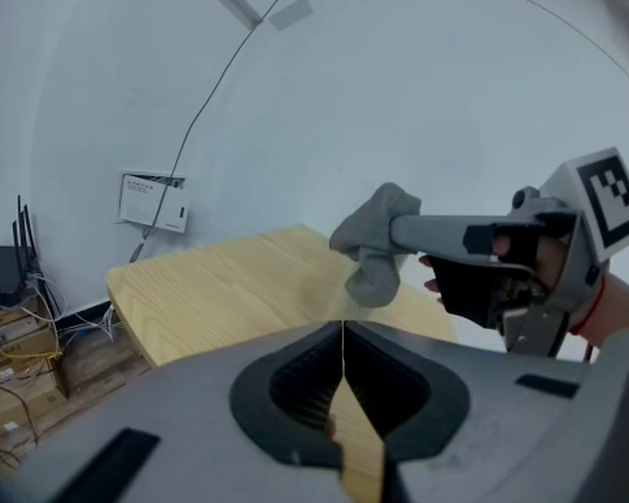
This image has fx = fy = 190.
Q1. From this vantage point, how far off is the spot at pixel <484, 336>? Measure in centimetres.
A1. About 53.3 cm

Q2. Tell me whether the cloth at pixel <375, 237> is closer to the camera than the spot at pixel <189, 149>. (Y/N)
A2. Y

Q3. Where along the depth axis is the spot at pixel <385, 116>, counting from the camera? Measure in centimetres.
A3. About 52.4 cm

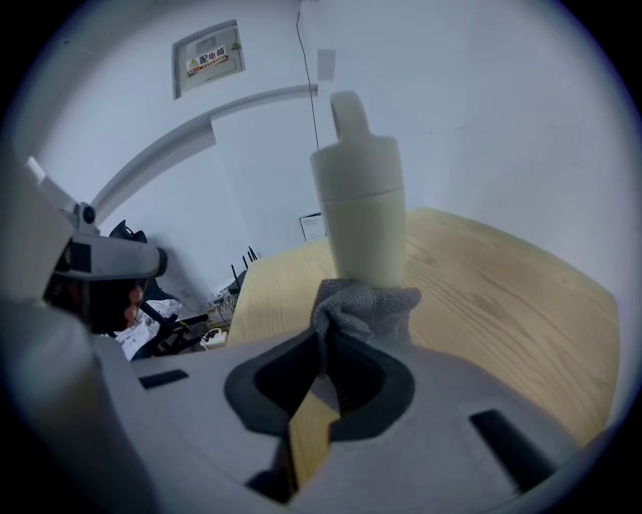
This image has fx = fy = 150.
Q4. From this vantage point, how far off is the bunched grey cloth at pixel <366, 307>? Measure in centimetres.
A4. About 10.2 cm

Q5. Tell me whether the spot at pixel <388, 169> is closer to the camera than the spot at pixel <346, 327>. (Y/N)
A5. Y

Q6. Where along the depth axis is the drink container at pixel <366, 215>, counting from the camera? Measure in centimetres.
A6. About 8.0 cm

